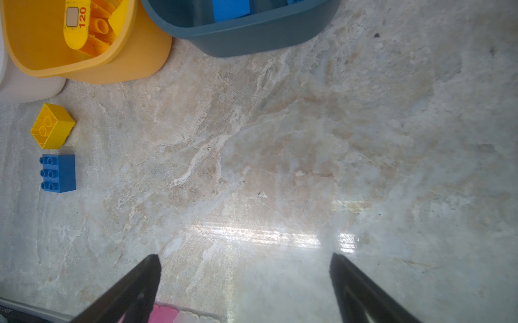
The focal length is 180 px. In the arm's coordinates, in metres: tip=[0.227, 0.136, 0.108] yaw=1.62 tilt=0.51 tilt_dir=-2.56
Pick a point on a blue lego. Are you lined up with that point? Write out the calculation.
Blue lego: at (58, 172)
Going straight down, the gripper lands at: (270, 210)
Gap right in the image ~ -0.277 m
Gap up in the image ~ 0.034 m
Image right, in the arm's axes = (cos(yaw), sin(yaw)) = (cos(1.62), sin(1.62)) = (-0.049, 0.999)
Image up, in the arm's axes = (-sin(yaw), cos(yaw)) = (-0.999, -0.049)
Move = gap right * image right + gap up * image up = -0.277 * (-0.049, 0.999) + 0.034 * (-0.999, -0.049) = (-0.020, -0.278) m
Goal = tip + move = (0.227, 0.136) + (-0.020, -0.278) = (0.207, -0.142) m
Length of the move = sqrt((-0.020)**2 + (-0.278)**2) = 0.279 m
Lined up (within 0.02 m)? 0.279 >= 0.02, so no
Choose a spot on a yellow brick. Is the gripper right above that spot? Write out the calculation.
Yellow brick: at (53, 126)
Going straight down, the gripper lands at: (270, 210)
Gap right in the image ~ -0.280 m
Gap up in the image ~ 0.091 m
Image right, in the arm's axes = (cos(yaw), sin(yaw)) = (cos(1.62), sin(1.62)) = (-0.049, 0.999)
Image up, in the arm's axes = (-sin(yaw), cos(yaw)) = (-0.999, -0.049)
Move = gap right * image right + gap up * image up = -0.280 * (-0.049, 0.999) + 0.091 * (-0.999, -0.049) = (-0.077, -0.284) m
Goal = tip + move = (0.227, 0.136) + (-0.077, -0.284) = (0.150, -0.148) m
Length of the move = sqrt((-0.077)**2 + (-0.284)**2) = 0.294 m
Lined up (within 0.02 m)? 0.294 >= 0.02, so no
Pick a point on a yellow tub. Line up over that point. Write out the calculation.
Yellow tub: at (135, 56)
Going straight down, the gripper lands at: (270, 210)
Gap right in the image ~ -0.116 m
Gap up in the image ~ 0.140 m
Image right, in the arm's axes = (cos(yaw), sin(yaw)) = (cos(1.62), sin(1.62)) = (-0.049, 0.999)
Image up, in the arm's axes = (-sin(yaw), cos(yaw)) = (-0.999, -0.049)
Move = gap right * image right + gap up * image up = -0.116 * (-0.049, 0.999) + 0.140 * (-0.999, -0.049) = (-0.134, -0.123) m
Goal = tip + move = (0.227, 0.136) + (-0.134, -0.123) = (0.093, 0.013) m
Length of the move = sqrt((-0.134)**2 + (-0.123)**2) = 0.182 m
Already lined up (within 0.02 m)? 0.182 >= 0.02, so no
